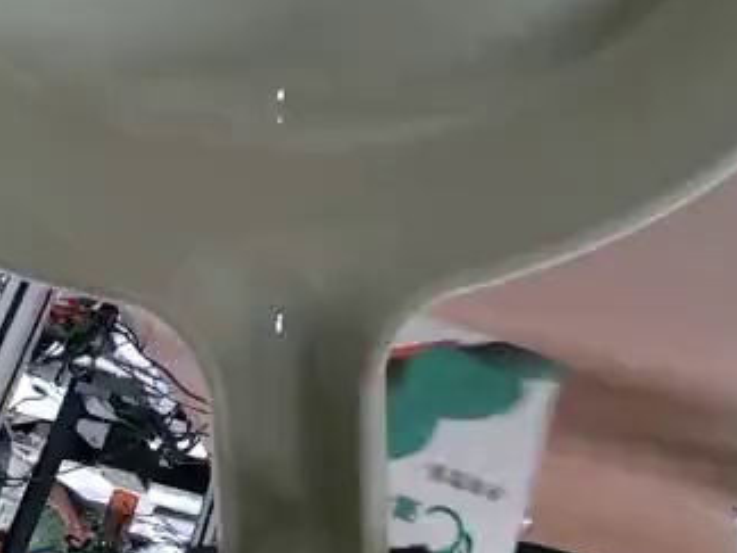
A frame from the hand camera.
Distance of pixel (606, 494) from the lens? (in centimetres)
Approx. 144.4 centimetres.
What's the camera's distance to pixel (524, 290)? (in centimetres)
Approx. 85.4 centimetres.
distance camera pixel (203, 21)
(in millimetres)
Approx. 194 millimetres.
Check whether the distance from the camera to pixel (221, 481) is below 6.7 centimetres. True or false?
False.
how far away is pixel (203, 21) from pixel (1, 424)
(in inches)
Approx. 29.3 inches.
